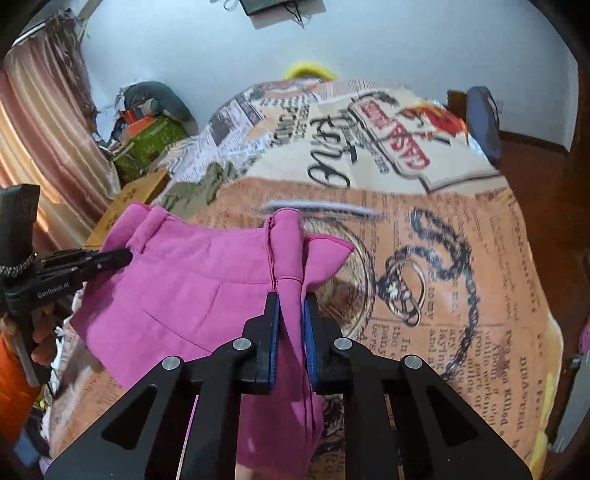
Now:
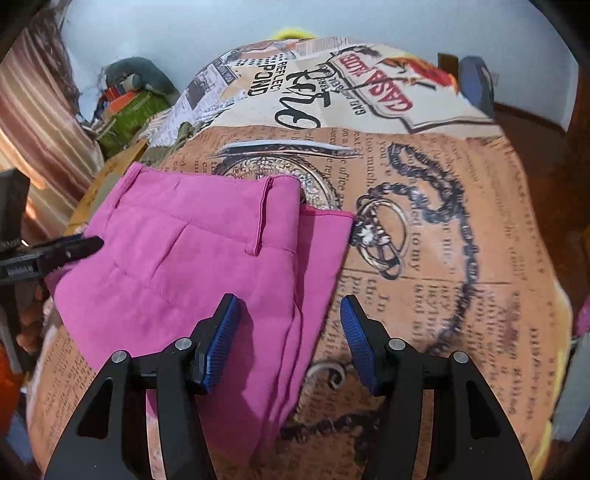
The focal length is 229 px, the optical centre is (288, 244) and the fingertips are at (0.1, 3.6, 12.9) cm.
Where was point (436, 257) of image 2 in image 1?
[446, 307]
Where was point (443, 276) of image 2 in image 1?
[451, 322]
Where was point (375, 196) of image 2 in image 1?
[400, 258]
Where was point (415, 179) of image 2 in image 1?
[432, 242]
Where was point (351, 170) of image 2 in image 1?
[380, 234]
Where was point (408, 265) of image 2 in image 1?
[424, 315]
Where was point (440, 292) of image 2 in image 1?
[448, 335]
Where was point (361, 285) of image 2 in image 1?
[388, 331]
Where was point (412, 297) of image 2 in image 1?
[427, 339]
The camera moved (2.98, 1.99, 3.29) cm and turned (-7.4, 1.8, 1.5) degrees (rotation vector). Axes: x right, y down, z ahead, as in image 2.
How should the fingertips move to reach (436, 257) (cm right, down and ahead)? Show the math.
Same point in image 1: (446, 307)
Lens distortion: too large to triangulate
Depth by eye ≈ 12.1 cm
Right of the camera ≈ 9.3 cm
Down from the camera ≈ 0.8 cm
From the fingertips = (right, down, depth) - fingertips = (9.3, 0.8, 12.1) - (0.1, 3.6, 12.9) = (9.2, -2.8, -0.8) cm
Would closing now pinch that exact spot? no
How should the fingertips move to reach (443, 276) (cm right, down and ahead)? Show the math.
Same point in image 1: (451, 322)
Lens distortion: too large to triangulate
Depth by eye ≈ 11.4 cm
Right of the camera ≈ 9.3 cm
Down from the camera ≈ 1.9 cm
From the fingertips = (right, down, depth) - fingertips = (9.3, 1.9, 11.4) - (0.1, 3.6, 12.9) = (9.2, -1.7, -1.5) cm
Would closing now pinch that exact spot? no
